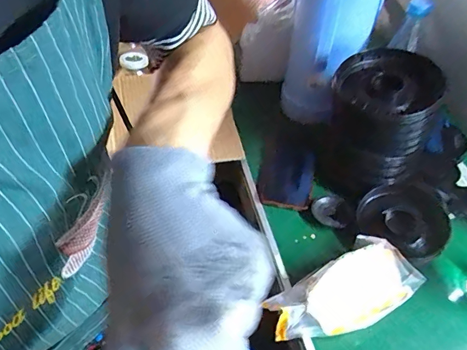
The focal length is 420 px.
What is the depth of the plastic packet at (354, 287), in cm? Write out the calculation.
Opposite edges: (275, 341), (401, 254)
Real size ≈ 19.0 cm
Size in pixels = √((401 - 275)² + (341 - 254)²) = 153 px
Distance = focal length × real size / size in pixels = 420 × 19.0 / 153 = 52.2 cm
